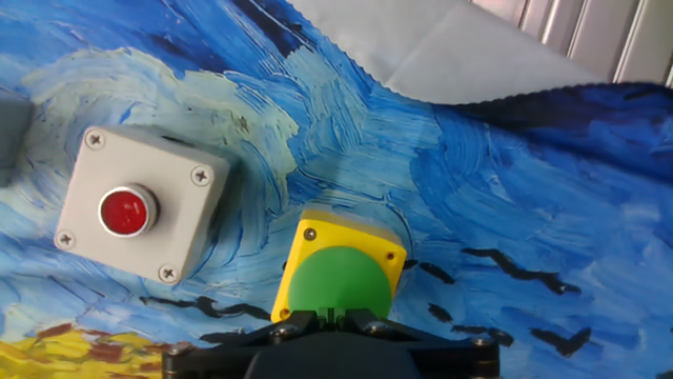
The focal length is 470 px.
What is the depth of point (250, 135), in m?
0.340
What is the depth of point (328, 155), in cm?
34.0
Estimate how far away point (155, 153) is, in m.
0.258
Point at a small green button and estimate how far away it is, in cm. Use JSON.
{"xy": [340, 280], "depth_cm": 27.0}
